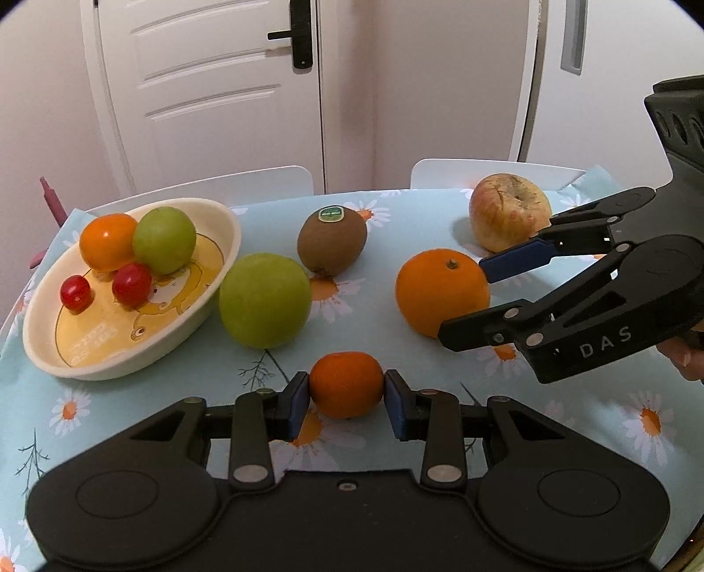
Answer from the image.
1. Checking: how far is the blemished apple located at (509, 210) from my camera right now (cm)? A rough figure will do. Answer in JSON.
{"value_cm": 22}
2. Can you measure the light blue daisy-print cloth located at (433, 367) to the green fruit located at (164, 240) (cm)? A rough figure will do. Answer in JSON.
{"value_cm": 20}
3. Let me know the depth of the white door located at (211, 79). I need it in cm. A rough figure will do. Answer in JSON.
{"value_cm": 83}
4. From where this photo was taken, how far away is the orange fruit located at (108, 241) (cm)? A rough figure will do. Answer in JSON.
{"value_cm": 21}
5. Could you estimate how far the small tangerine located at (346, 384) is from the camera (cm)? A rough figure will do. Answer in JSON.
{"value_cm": 14}
